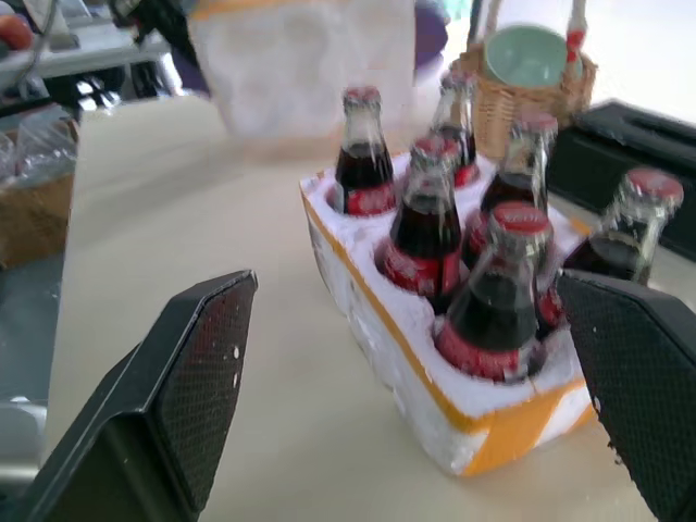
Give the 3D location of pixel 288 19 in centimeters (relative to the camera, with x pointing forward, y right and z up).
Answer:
(44.7, -5.8, 25.3)

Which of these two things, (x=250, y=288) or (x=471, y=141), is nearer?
(x=250, y=288)

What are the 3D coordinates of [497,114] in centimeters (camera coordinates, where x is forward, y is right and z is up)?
(54.8, 19.7, 18.7)

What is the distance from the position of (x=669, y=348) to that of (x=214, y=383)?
0.073m

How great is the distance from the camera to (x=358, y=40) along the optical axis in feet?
1.543

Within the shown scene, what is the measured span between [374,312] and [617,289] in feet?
0.668

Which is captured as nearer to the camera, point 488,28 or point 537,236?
point 537,236

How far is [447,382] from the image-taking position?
0.713 feet

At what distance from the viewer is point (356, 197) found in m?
0.329

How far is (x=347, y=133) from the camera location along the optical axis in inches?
12.45

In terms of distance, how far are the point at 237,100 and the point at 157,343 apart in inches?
18.81

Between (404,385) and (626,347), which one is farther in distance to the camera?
(404,385)

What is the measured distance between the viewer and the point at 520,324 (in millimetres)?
210

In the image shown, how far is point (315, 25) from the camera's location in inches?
17.85

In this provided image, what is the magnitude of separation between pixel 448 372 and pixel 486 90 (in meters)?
0.441

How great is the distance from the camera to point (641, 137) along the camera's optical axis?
0.442m

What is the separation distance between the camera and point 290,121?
1.692ft

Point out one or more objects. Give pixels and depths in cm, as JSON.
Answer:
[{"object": "bottles", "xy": [495, 294], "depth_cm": 20.5}]
